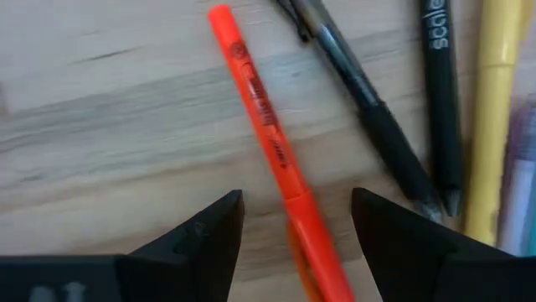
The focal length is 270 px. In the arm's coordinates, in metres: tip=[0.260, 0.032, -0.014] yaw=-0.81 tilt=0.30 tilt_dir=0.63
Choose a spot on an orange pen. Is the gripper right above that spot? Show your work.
Orange pen: pixel (268, 143)
Spot straight below the gripper: (295, 200)
Error right in the image ≈ -0.012 m
Error up in the image ≈ 0.024 m
Image right, in the arm's axes = (cos(yaw), sin(yaw)) = (cos(-0.81), sin(-0.81)) = (0.689, -0.724)
Image up, in the arm's axes = (-sin(yaw), cos(yaw)) = (0.724, 0.689)
Move = error right × image right + error up × image up = -0.012 × (0.689, -0.724) + 0.024 × (0.724, 0.689) = (0.009, 0.025) m
New position = tip + move = (0.260, 0.032) + (0.009, 0.025) = (0.269, 0.057) m
Distance to move = √(0.009² + 0.025²) = 0.027 m
Lined up (within 0.02 m)? 0.027 ≥ 0.02, so no
